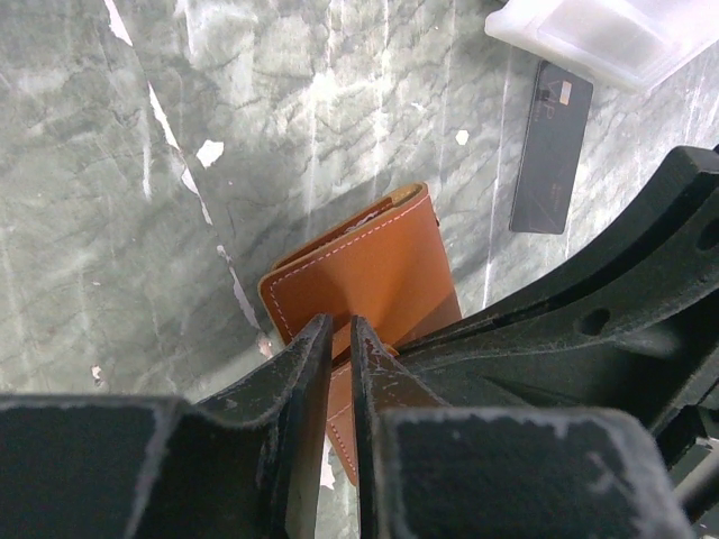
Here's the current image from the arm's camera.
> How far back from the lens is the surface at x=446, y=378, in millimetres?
Looks like 149 mm.
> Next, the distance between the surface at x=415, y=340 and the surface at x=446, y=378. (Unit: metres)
roughly 0.024 m
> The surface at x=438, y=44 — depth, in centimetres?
Roughly 17.5 cm from the viewpoint.
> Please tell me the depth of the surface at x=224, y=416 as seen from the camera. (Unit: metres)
It's roughly 0.068 m from the lens.
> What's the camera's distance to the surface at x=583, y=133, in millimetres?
The depth is 250 mm.
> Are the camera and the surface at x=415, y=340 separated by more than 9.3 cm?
Yes.
